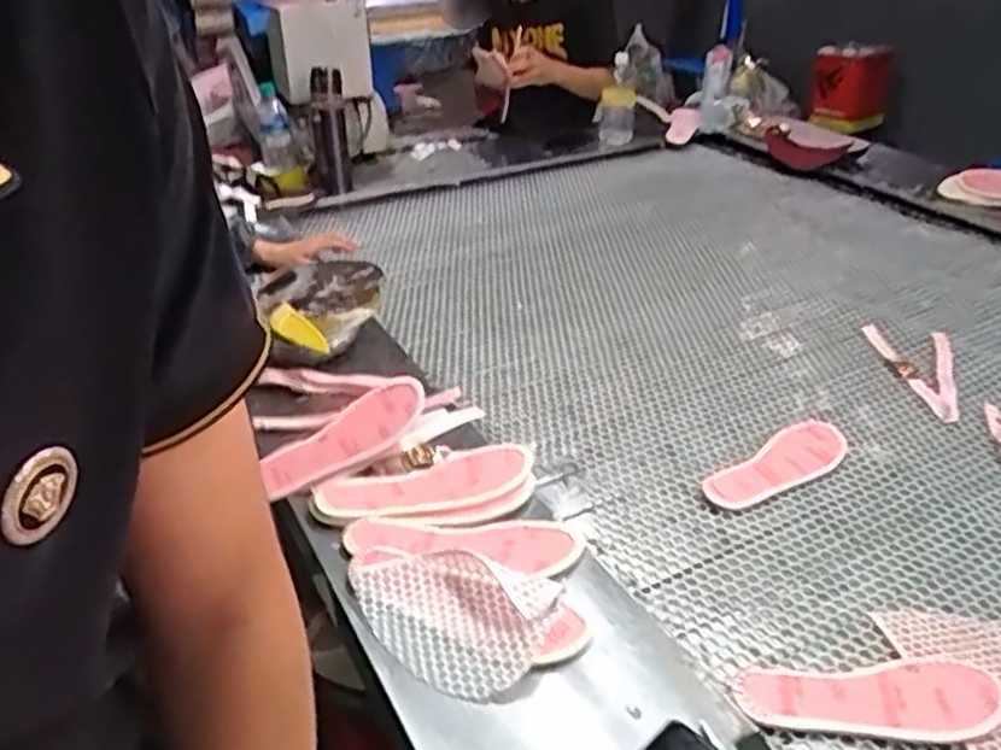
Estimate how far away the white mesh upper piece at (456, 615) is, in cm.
77.1
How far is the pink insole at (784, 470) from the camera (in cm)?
101.2
